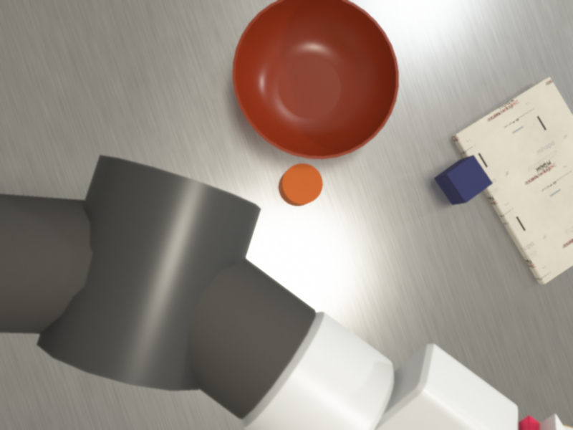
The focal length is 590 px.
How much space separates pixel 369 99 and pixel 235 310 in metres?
0.435

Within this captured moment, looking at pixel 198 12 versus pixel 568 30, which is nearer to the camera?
pixel 198 12

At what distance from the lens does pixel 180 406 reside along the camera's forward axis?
60.9cm

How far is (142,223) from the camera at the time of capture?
0.231 metres

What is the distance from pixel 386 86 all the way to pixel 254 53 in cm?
14.1

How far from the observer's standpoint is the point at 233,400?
24.5 cm

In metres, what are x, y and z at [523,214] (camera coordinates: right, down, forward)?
(0.263, 0.000, 0.653)

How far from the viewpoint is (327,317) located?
0.262 metres

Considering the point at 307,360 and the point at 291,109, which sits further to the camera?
the point at 291,109

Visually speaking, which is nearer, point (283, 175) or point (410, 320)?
point (283, 175)

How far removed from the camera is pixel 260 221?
62.8cm

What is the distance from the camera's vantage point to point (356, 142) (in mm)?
606

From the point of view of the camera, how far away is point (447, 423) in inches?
9.03

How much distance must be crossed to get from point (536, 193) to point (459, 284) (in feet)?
0.433

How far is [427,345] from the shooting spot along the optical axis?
249 millimetres

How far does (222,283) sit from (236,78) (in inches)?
14.85

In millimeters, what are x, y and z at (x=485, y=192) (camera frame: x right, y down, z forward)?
(222, -25, 658)
